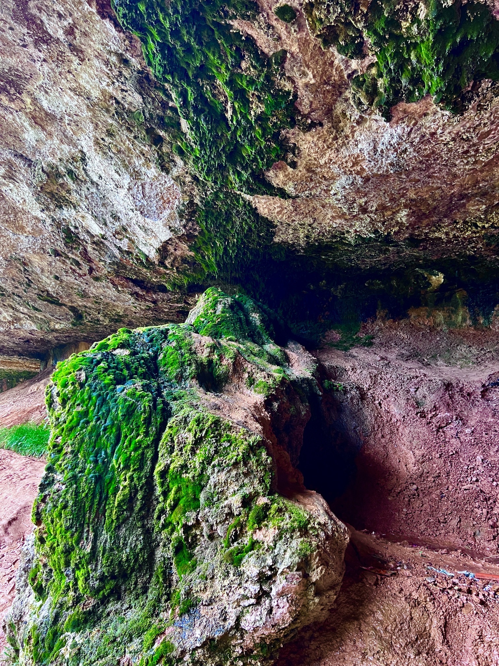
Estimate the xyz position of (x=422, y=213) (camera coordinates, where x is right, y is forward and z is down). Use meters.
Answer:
(2.71, 5.24, -1.87)

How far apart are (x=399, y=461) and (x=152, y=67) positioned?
22.6ft

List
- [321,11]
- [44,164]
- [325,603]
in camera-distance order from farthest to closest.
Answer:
[44,164] → [321,11] → [325,603]

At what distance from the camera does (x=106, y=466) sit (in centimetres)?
323

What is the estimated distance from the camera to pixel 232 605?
2535 mm

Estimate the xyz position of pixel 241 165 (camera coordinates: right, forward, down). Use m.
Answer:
(-0.13, 5.44, -2.72)

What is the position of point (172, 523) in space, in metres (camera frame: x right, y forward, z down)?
(-0.69, 3.02, 1.72)

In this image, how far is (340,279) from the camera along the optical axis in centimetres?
796

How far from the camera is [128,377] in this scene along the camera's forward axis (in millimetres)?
3896

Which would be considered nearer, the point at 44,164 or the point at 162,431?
the point at 162,431

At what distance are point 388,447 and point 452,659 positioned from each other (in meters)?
3.13

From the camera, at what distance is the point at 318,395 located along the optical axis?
5.59 m

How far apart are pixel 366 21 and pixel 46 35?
463cm

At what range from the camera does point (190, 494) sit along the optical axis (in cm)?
303

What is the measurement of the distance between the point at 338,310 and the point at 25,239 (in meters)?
8.14

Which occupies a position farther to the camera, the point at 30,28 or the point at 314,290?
the point at 314,290

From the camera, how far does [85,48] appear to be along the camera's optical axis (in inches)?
190

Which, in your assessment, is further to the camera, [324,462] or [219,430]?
[324,462]

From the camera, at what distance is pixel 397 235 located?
231 inches

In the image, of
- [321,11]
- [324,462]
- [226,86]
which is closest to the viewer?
[321,11]

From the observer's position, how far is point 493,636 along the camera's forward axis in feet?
8.22

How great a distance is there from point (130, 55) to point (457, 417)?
24.3 ft

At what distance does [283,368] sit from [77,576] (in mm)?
3639
